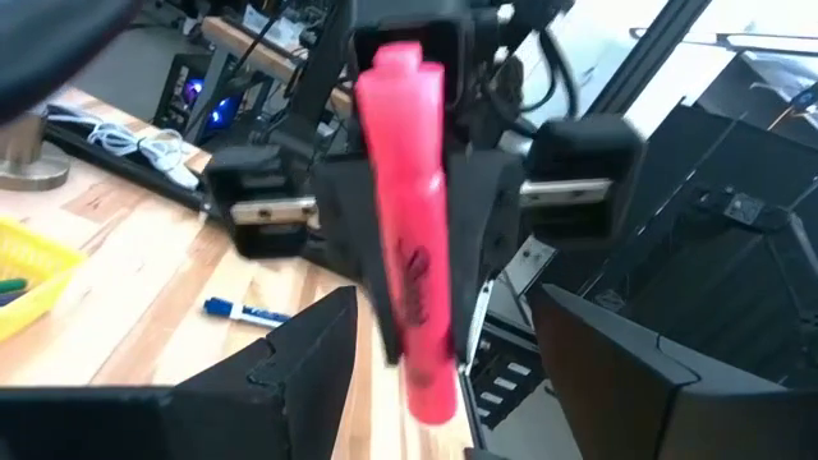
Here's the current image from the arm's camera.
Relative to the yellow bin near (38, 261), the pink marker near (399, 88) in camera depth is closer.
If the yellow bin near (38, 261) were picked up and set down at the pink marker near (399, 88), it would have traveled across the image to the right.
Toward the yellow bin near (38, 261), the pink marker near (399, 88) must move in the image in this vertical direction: down.
